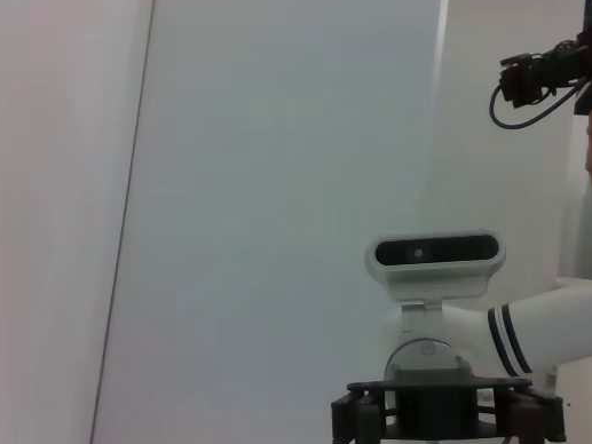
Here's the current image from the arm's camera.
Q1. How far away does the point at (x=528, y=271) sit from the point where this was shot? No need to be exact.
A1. The point at (x=528, y=271) sits about 175 cm away.

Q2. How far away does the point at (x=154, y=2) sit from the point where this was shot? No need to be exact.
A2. The point at (x=154, y=2) sits about 93 cm away.

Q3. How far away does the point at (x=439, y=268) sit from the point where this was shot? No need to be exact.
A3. The point at (x=439, y=268) sits about 47 cm away.

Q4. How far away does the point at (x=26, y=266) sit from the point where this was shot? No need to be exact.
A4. The point at (x=26, y=266) sits about 72 cm away.

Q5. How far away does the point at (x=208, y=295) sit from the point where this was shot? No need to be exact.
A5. The point at (x=208, y=295) sits about 87 cm away.

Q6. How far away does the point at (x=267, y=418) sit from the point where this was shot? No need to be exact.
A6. The point at (x=267, y=418) sits about 84 cm away.

